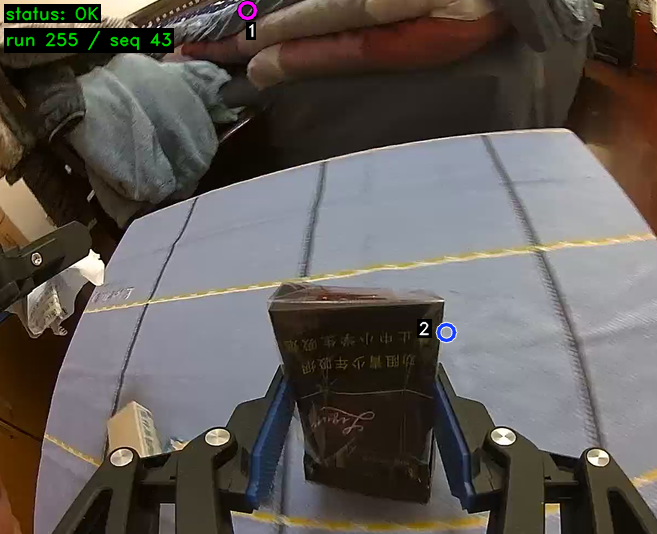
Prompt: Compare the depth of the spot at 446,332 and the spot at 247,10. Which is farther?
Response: The spot at 247,10 is farther.

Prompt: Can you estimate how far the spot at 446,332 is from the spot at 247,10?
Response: About 0.791 m, straight-line.

